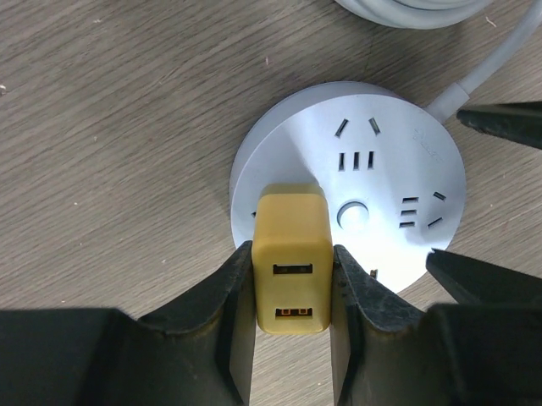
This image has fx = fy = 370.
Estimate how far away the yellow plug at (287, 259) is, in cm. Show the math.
Physical size ~ 2.5 cm
Endpoints: (251, 259), (332, 259)
Apparent size = 332 - 251 = 81 px
Distance from the camera = focal length * physical size / apparent size = 370 * 2.5 / 81 = 11.4 cm
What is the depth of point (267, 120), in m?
0.152
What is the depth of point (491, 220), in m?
0.232
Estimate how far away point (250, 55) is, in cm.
15.4
